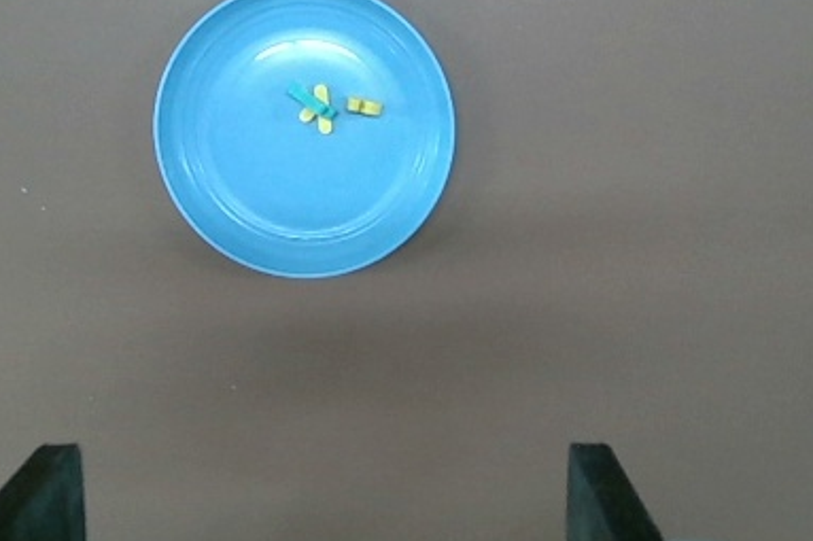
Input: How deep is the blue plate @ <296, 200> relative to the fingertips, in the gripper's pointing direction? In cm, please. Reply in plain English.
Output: The remaining forward travel before the fingers are even with the blue plate @ <296, 200> is 40.0 centimeters.
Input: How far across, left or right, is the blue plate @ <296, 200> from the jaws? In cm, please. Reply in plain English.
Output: Taken left-right from the claw, the blue plate @ <296, 200> is located 4.8 centimeters to the left.
